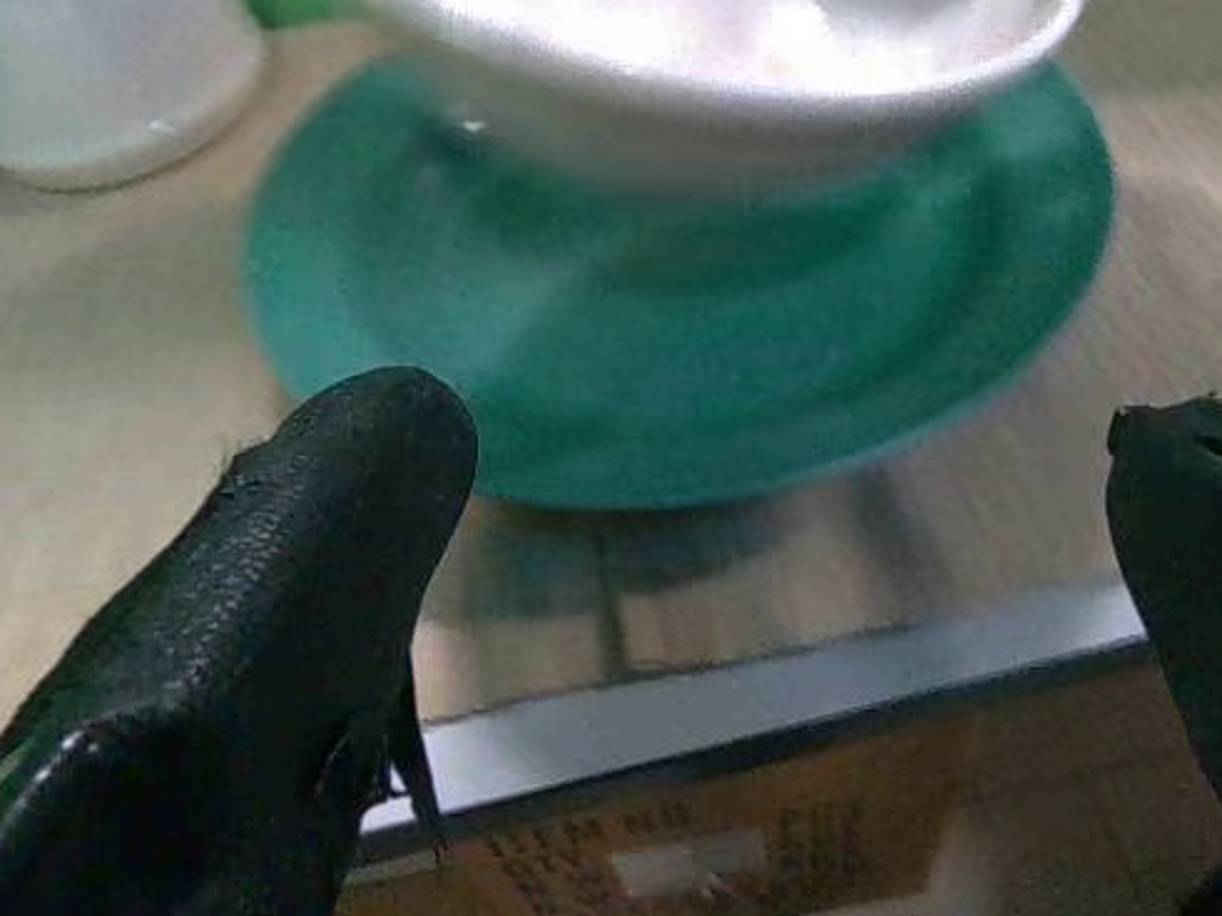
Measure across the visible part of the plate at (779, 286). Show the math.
Real size ≈ 19.3 cm
Endpoints: (247, 283), (1083, 289)
Size in pixels = sqrt((1083 - 247)^2 + (289 - 283)^2) = 836 px
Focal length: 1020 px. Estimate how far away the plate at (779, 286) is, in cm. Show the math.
Distance = focal length * real size / size in pixels = 1020 * 19.3 / 836 = 23.5 cm
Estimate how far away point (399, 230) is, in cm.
26.8
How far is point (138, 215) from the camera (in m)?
0.32
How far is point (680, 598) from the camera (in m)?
0.21
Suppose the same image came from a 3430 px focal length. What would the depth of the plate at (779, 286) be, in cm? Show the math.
Distance = focal length * real size / size in pixels = 3430 * 19.3 / 836 = 79.2 cm
